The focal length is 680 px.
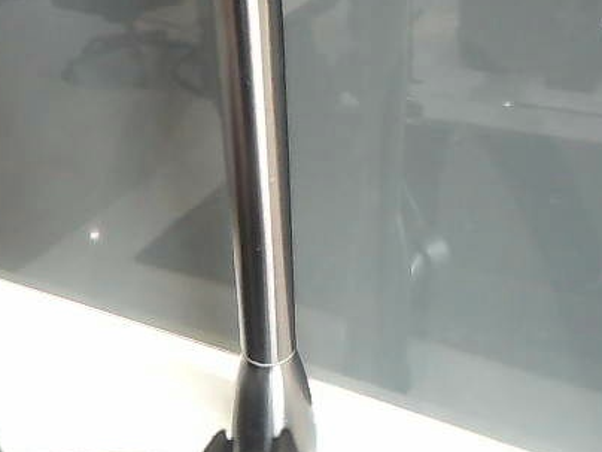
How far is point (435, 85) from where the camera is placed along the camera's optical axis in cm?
28.0

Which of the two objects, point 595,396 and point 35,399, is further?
point 35,399

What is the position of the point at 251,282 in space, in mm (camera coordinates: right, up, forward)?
(-20, -23, 273)

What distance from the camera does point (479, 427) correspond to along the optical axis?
365mm

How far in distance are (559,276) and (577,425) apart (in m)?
0.086

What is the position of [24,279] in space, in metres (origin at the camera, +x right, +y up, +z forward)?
(-0.198, -0.038, 0.496)

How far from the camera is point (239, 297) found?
28.2cm

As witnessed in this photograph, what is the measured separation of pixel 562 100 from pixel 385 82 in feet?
0.240

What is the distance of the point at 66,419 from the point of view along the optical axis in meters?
0.464

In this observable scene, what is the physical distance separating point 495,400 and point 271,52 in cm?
22.1

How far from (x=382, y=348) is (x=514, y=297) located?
83 millimetres

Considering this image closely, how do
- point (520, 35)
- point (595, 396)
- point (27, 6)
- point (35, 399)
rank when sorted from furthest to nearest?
point (35, 399) > point (27, 6) > point (595, 396) > point (520, 35)

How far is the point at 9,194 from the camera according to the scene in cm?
45.2

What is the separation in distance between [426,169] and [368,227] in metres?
0.046

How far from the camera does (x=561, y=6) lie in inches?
9.62

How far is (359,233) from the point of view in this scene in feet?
1.100

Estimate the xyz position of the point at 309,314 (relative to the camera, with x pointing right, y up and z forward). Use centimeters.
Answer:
(0.5, -4.9, 37.7)

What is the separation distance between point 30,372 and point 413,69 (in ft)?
1.188

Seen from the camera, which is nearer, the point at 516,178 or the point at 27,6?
the point at 516,178

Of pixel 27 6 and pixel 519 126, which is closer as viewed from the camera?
pixel 519 126

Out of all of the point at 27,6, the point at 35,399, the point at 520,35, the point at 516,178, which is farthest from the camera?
the point at 35,399

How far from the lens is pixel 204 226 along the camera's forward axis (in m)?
0.383

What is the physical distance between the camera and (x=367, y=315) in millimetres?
360
